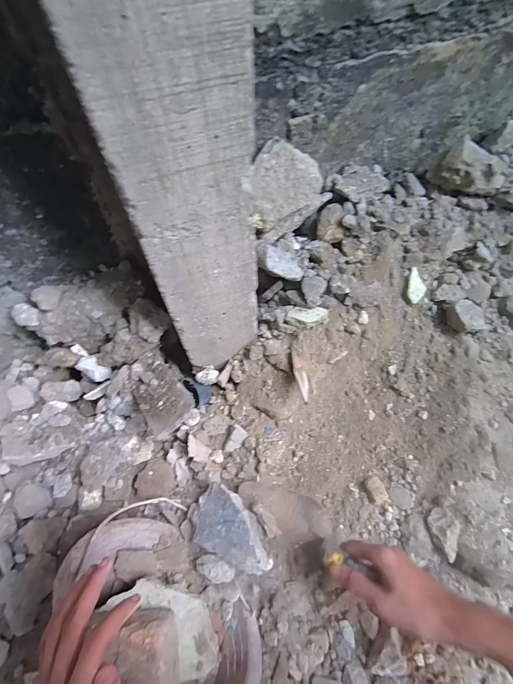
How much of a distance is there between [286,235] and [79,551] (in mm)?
497

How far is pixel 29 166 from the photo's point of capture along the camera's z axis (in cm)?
38.5

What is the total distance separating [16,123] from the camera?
34.8 centimetres

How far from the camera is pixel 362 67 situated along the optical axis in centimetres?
43.5

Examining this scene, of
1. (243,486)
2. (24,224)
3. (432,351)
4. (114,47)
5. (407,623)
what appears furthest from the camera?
(432,351)

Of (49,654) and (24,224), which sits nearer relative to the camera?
(49,654)

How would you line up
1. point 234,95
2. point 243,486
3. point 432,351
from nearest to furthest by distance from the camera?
point 234,95, point 243,486, point 432,351

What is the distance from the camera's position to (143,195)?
0.296 m

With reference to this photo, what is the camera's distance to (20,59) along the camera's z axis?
314 millimetres

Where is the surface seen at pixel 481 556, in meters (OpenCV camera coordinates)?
(0.306, 0.292, 0.462)

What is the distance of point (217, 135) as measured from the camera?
27.8cm

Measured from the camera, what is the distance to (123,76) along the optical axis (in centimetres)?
22.2

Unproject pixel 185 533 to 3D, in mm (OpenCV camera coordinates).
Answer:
(-105, 283, 501)

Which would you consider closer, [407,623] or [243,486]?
[407,623]

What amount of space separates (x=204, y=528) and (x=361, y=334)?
38.1cm

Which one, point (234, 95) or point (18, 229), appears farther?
point (18, 229)

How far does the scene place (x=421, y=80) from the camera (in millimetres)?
481

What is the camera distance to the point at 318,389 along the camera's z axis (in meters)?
0.581

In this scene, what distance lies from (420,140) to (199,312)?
18.65 inches

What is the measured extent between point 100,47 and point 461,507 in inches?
25.83

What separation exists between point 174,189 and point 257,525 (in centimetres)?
43.3

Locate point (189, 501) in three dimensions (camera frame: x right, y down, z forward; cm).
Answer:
(-10.5, 24.9, 53.0)

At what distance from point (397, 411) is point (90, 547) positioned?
1.585 feet
